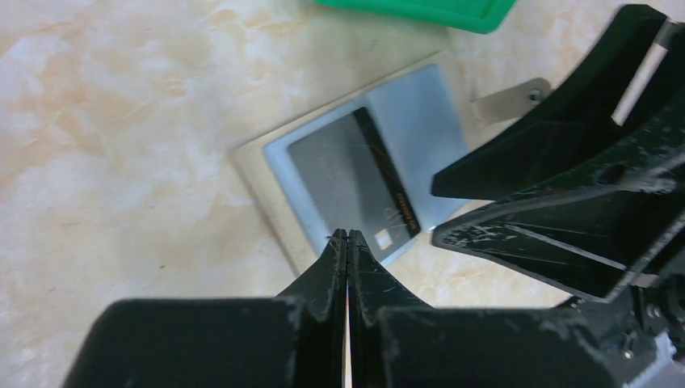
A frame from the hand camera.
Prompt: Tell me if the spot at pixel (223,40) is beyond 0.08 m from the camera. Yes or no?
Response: yes

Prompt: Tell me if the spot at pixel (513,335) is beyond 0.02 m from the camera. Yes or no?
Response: yes

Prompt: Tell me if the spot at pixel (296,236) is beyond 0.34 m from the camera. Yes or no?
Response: no

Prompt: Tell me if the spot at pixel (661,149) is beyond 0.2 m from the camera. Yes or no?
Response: no

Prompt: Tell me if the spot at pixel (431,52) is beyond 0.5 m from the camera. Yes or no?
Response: no

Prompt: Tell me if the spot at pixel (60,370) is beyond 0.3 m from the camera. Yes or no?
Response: no

